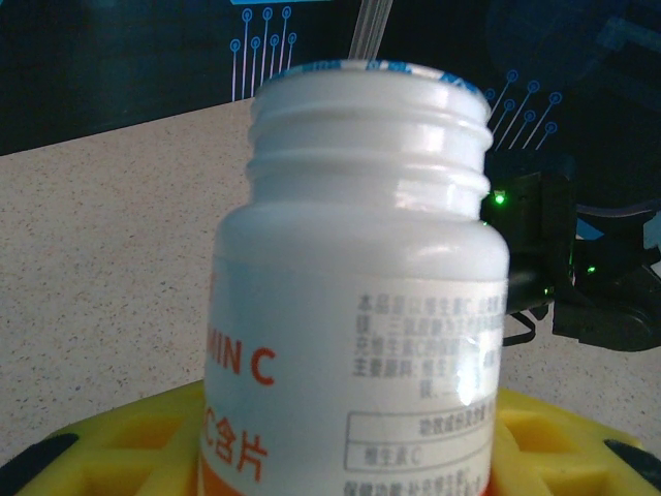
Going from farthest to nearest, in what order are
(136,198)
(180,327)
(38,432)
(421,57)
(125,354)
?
(421,57) > (136,198) > (180,327) > (125,354) > (38,432)

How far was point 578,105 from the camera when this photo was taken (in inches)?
22.39

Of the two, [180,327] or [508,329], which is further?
[508,329]

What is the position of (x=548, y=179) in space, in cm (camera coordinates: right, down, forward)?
(14.0, -4.4, 25.5)

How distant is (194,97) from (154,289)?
333 millimetres

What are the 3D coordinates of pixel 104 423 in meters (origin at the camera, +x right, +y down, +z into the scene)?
(-0.037, 0.029, 0.066)

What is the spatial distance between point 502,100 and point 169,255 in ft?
1.812

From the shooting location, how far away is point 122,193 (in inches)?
17.42

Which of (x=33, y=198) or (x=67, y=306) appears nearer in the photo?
(x=67, y=306)

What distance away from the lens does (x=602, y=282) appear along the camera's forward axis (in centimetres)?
25.9

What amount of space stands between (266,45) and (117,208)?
1.160ft

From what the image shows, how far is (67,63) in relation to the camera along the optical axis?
43.6 centimetres

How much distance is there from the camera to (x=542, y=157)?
280 mm

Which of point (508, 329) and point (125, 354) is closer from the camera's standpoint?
point (125, 354)

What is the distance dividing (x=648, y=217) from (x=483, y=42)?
45.6cm

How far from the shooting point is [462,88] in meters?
0.055

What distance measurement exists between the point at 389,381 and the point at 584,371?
453mm

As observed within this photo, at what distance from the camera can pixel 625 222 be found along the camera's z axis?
29.0 centimetres

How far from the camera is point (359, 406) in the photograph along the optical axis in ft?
0.157

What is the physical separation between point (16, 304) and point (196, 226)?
0.559 ft

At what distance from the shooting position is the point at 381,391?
0.158 feet

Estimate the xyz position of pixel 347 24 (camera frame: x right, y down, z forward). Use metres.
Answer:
(0.030, -0.397, 0.711)

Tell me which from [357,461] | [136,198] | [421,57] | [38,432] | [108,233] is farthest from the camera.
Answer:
[421,57]
